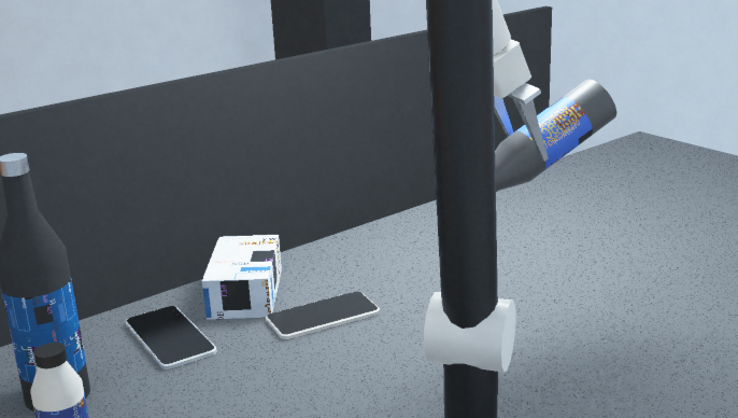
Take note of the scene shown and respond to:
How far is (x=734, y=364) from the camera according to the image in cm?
114.0

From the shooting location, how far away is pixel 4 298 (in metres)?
1.07

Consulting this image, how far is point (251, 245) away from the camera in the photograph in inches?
54.69

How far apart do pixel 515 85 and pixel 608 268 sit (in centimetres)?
44.2

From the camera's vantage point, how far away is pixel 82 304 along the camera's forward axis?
1.61 meters

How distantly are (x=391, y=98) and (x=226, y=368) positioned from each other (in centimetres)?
87.6

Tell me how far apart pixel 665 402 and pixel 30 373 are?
0.73 m

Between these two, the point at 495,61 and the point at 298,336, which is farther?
the point at 298,336

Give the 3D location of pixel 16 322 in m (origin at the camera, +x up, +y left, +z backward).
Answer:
(-0.128, 0.396, -1.068)

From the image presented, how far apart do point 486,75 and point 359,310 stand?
22.81 inches

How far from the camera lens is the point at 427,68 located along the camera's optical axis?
195.6 cm

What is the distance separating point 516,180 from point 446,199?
0.33 meters

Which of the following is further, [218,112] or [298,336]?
[218,112]

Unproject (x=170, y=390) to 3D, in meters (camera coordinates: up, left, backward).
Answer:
(-0.218, 0.239, -1.141)

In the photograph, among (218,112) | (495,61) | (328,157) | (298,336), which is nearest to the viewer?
(495,61)

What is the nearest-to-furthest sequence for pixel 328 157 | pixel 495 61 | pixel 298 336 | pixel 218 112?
pixel 495 61 < pixel 298 336 < pixel 218 112 < pixel 328 157

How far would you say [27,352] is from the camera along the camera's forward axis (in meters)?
1.08

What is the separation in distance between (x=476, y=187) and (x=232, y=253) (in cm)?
61.8

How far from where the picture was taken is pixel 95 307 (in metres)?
1.63

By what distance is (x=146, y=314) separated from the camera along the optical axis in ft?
4.30

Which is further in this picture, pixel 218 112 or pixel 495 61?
pixel 218 112

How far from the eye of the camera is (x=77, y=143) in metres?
1.53

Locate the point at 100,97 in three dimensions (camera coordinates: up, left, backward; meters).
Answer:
(0.180, 0.434, -1.536)
